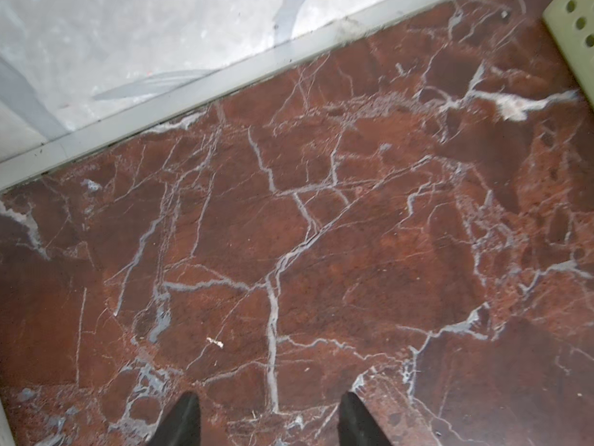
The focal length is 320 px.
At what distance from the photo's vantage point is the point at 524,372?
0.229 metres

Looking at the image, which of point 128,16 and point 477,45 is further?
point 477,45

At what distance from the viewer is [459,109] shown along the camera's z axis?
0.876 feet

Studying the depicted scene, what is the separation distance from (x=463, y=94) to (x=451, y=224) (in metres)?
0.100

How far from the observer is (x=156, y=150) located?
0.240 m

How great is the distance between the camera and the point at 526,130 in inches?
10.54

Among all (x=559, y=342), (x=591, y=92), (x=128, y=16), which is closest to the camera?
(x=128, y=16)

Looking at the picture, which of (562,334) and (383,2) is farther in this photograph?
(383,2)

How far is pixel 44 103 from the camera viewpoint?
0.225m

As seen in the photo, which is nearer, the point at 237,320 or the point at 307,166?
the point at 237,320

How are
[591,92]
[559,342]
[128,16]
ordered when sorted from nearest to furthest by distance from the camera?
1. [128,16]
2. [559,342]
3. [591,92]

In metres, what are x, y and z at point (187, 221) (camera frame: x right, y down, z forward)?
(-0.081, -0.001, 0.231)

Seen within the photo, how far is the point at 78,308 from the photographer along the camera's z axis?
0.213 meters

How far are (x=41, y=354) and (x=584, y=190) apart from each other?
403mm

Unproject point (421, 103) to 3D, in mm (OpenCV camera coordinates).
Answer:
(96, -87, 265)

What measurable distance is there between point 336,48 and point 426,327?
211 mm

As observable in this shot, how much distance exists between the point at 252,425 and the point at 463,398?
0.139 metres

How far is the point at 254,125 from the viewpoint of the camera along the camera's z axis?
0.823 ft

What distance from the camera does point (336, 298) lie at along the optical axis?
229 millimetres

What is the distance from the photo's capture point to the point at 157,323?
21.5cm

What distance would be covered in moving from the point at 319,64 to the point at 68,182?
0.212m

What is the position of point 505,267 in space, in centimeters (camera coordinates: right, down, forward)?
(14.6, 3.0, 24.3)

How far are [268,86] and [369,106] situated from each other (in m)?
0.081
